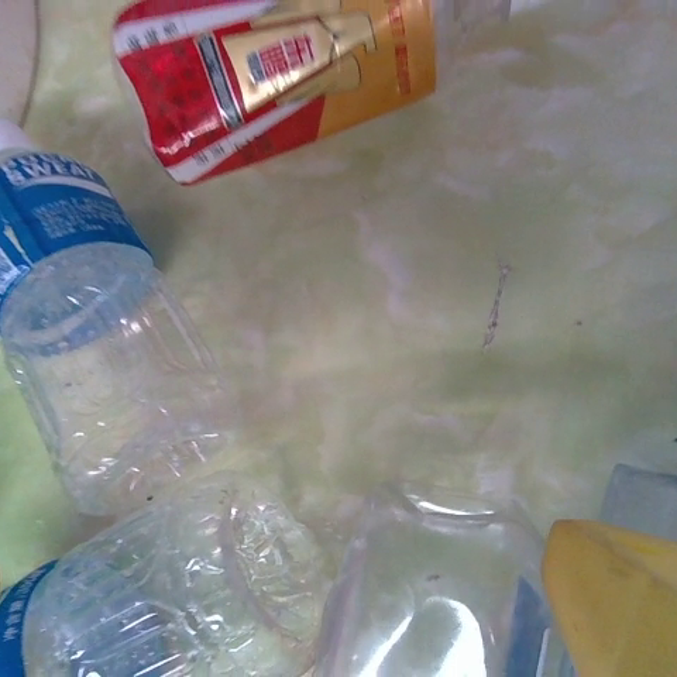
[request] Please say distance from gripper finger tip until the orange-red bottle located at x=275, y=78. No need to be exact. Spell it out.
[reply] five inches
